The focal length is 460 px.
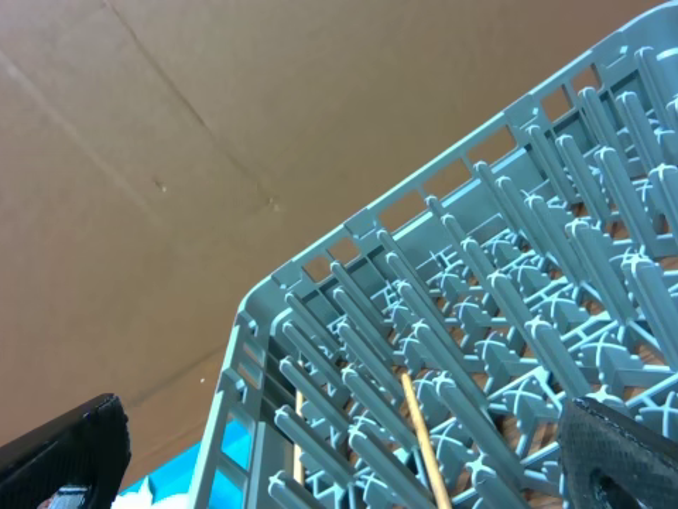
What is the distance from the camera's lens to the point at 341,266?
477 millimetres

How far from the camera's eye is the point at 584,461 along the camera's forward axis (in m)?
0.086

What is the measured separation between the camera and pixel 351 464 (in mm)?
335

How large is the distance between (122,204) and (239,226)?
16.0cm

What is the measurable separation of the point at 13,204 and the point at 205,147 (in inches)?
11.08

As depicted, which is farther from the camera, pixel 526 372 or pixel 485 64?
pixel 485 64

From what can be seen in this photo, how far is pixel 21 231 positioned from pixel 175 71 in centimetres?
32.0

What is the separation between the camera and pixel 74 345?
2.354 ft

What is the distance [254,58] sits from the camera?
1.785 feet

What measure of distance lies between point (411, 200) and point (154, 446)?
1.540 ft

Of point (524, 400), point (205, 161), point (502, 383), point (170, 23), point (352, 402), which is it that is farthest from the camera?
point (205, 161)

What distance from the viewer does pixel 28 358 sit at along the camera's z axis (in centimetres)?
72.9

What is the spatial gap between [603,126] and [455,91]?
211 millimetres

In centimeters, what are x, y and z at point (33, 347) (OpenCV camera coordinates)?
(-48.1, 14.5, 72.0)

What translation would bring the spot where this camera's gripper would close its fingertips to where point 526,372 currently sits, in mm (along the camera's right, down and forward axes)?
(125, 45, 210)

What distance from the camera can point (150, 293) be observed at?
0.677 metres

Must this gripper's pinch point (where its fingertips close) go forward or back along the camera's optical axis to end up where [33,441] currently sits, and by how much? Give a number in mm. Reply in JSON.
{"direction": "back", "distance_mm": 24}

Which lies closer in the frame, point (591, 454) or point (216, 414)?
point (591, 454)

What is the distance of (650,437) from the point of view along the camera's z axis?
0.236 ft

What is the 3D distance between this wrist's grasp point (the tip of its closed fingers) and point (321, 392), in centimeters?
28.0

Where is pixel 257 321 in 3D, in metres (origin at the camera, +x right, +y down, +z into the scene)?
(-0.083, 0.068, 0.469)

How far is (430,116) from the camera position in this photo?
57.0cm

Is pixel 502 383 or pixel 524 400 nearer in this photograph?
pixel 524 400

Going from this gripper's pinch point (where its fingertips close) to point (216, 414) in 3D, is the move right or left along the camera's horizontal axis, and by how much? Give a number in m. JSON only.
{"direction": "left", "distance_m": 0.085}

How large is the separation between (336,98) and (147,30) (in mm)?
233

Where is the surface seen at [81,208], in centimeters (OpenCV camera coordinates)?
(-35.1, -6.3, 62.3)

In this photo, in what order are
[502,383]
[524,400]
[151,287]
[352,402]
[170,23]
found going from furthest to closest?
[151,287] > [170,23] > [352,402] > [502,383] > [524,400]
